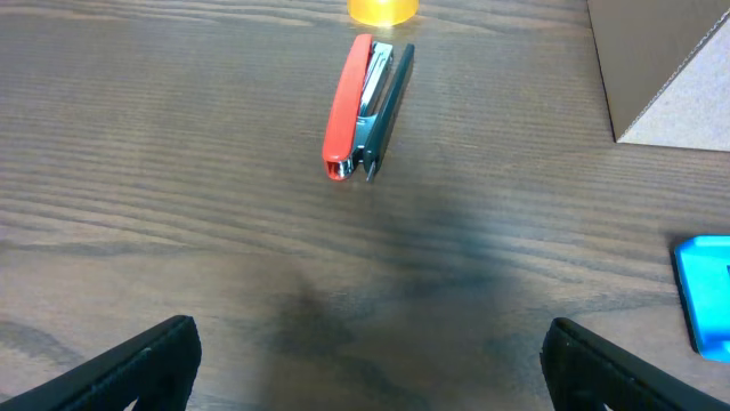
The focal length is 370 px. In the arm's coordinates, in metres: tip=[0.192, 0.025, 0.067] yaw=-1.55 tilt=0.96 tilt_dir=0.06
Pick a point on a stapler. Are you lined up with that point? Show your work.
Stapler: pixel (358, 129)
Going straight down, the gripper lands at: (373, 368)
Error right in the image ≈ -0.009 m
Error up in the image ≈ 0.118 m
Image right, in the arm's axes = (cos(yaw), sin(yaw)) = (cos(-1.55), sin(-1.55)) = (0.021, -1.000)
Image up, in the arm's axes = (-sin(yaw), cos(yaw)) = (1.000, 0.021)
Move = error right * image right + error up * image up = -0.009 * (0.021, -1.000) + 0.118 * (1.000, 0.021) = (0.118, 0.011) m
New position = tip + move = (0.192, 0.025) + (0.118, 0.011) = (0.310, 0.036) m
Length of the move = sqrt(0.118^2 + 0.011^2) = 0.119 m
Lined up (within 0.02 m)? 0.119 >= 0.02, so no
